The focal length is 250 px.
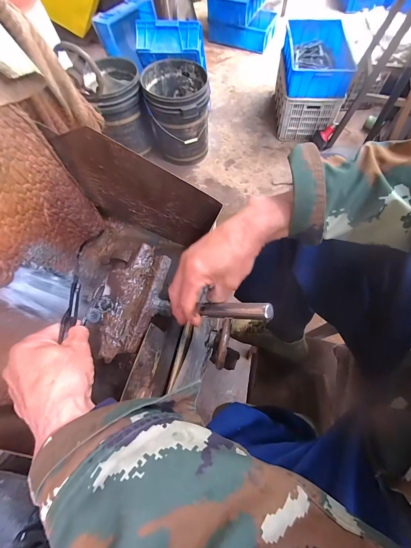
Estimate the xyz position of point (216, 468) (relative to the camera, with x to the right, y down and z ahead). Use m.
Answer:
(0.009, 0.137, 0.172)

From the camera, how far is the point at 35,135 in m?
0.420

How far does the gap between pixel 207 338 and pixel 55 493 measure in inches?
15.43

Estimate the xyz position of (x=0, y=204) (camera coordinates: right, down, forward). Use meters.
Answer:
(-0.287, -0.099, 0.385)

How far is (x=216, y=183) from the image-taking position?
64.86 inches

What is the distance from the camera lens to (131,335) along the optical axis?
0.344 metres

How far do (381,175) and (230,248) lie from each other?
168 millimetres

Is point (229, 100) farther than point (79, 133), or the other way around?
point (229, 100)

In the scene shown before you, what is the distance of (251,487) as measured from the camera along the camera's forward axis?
168mm

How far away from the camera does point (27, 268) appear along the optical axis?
0.416 m

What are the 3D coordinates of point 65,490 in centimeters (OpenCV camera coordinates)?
(-9.1, 14.2, 16.9)

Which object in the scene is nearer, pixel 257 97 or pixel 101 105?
pixel 101 105

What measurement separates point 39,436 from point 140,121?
1802mm

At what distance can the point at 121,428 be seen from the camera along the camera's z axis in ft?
0.621

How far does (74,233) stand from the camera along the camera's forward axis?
0.549 m

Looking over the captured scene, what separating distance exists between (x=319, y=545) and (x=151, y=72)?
2004mm

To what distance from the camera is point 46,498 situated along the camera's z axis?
174 mm

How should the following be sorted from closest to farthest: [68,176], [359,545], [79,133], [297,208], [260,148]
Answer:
[359,545], [297,208], [79,133], [68,176], [260,148]

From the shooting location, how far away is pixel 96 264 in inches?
23.32

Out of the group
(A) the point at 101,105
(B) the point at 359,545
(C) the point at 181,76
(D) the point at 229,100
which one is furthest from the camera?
(D) the point at 229,100

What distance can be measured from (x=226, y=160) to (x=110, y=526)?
1.896m

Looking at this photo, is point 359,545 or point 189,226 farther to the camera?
point 189,226

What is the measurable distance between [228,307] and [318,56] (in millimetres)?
2159
